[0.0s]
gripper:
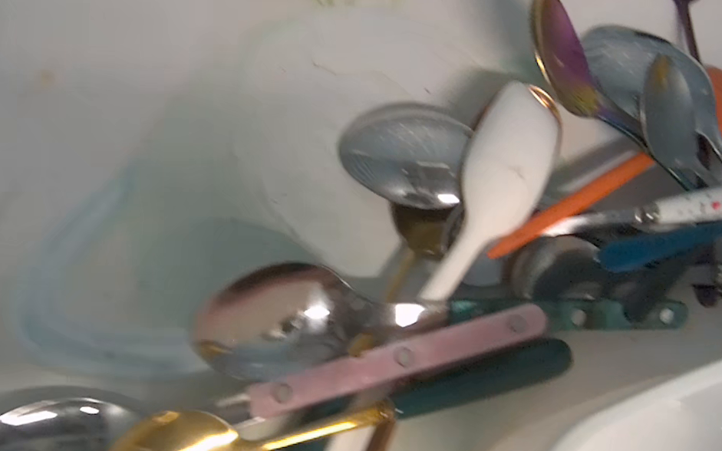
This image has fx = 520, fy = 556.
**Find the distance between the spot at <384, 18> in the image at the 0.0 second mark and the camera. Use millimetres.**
Approximately 243mm

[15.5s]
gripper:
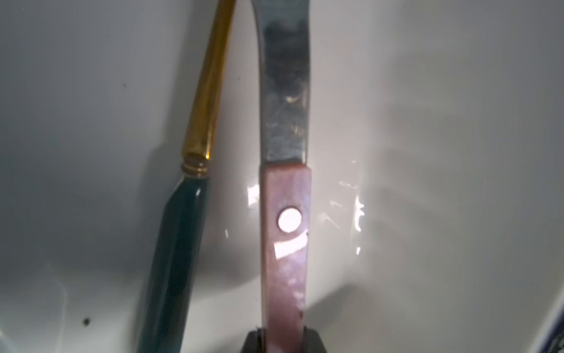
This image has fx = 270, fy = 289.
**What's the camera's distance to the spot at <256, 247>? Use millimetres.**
Approximately 107mm

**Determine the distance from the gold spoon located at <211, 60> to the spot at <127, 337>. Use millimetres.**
Approximately 98mm

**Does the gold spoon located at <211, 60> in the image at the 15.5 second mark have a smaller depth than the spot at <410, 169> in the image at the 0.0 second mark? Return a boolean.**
True

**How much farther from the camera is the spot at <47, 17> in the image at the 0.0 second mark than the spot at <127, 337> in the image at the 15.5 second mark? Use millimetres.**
108mm

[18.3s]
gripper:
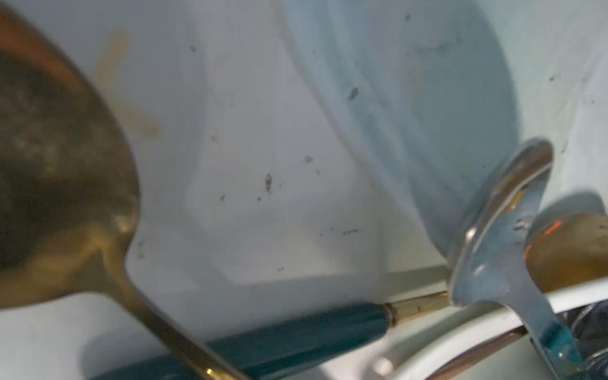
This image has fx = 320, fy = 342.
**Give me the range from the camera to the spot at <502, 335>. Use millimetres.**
Approximately 123mm

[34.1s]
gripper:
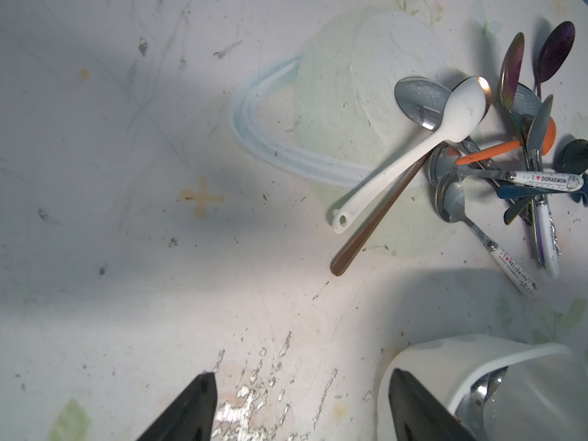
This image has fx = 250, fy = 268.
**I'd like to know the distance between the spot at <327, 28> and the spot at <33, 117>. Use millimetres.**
Approximately 184mm

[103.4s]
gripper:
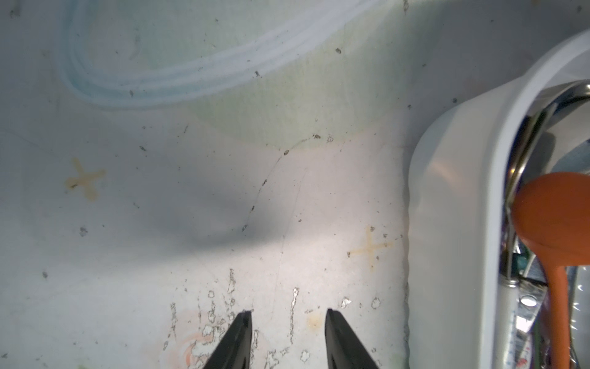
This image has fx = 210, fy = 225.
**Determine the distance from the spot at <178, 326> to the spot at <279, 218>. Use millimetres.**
Approximately 99mm

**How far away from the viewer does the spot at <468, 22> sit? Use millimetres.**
Approximately 125mm

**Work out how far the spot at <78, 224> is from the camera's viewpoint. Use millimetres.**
Approximately 127mm

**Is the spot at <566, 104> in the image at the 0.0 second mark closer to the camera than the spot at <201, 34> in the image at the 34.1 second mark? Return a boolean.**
False

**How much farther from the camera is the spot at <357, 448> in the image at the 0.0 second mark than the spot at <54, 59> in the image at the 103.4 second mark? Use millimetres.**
84mm

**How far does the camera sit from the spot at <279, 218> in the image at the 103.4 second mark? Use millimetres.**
Approximately 135mm

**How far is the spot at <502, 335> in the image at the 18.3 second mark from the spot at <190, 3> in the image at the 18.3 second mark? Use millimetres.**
Approximately 146mm

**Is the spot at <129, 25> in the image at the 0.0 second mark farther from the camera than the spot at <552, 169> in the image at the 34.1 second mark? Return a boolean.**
False

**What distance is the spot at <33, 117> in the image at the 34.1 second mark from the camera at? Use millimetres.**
Approximately 131mm

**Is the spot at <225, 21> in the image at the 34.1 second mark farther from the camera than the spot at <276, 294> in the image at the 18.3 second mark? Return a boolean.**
True

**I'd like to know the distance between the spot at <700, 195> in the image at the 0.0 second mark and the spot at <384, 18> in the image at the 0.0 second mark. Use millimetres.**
Approximately 157mm

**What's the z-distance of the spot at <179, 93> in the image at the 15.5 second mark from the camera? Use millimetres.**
Approximately 75mm

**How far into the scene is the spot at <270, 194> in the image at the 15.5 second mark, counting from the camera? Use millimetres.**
Approximately 67mm

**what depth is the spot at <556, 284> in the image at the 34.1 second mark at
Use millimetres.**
Approximately 271mm

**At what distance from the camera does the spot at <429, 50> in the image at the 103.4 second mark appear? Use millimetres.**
Approximately 126mm

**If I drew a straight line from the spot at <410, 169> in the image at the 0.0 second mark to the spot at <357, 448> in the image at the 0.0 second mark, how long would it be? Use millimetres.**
Approximately 108mm

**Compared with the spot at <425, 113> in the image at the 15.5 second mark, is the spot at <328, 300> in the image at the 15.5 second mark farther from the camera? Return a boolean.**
True

